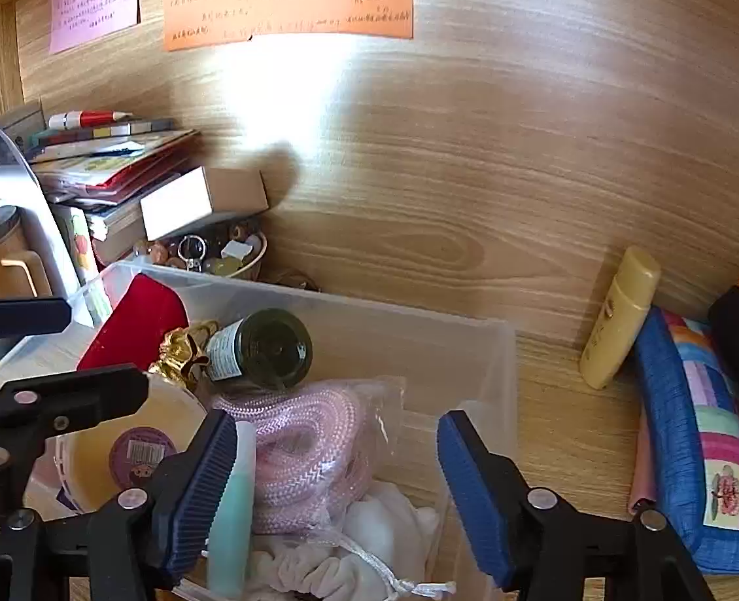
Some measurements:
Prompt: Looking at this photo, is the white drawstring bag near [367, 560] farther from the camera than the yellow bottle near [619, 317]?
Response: no

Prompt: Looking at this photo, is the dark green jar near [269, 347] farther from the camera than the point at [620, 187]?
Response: no

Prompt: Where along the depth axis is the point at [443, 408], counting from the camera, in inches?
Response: It's 9.3 in away.

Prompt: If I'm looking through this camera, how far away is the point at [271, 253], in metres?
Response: Approximately 0.345 m.

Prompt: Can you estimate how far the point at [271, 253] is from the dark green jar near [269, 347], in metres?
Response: Best guess: 0.174 m.

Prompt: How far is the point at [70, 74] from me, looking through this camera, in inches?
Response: 11.6 in or so.

